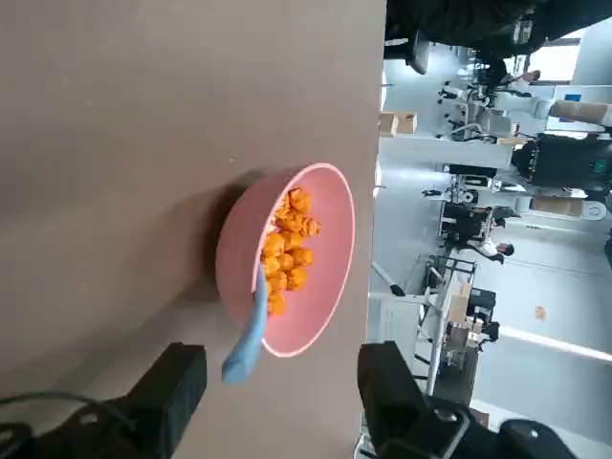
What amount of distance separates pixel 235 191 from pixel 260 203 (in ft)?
0.17

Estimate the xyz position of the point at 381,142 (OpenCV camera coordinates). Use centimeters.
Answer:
(43.3, -54.5, 222.4)

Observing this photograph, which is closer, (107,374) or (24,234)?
(24,234)

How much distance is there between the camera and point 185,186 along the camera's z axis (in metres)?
0.22

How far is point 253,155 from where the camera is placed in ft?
0.88

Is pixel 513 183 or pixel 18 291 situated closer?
pixel 18 291

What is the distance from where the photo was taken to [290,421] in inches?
16.22

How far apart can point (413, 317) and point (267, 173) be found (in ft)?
7.70

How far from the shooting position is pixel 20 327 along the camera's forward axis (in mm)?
151

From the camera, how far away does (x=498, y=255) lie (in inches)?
266.29

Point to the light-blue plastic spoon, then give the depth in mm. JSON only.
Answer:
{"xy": [247, 336], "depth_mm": 173}

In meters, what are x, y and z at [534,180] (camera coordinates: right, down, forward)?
(1.078, -0.255, 1.758)

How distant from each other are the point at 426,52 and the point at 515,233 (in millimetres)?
7198

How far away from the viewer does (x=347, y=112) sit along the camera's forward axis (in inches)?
15.72

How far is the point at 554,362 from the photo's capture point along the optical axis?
5.08 meters

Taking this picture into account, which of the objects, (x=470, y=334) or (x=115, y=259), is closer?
(x=115, y=259)

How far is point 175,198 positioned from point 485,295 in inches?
99.50

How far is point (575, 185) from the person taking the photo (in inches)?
65.98
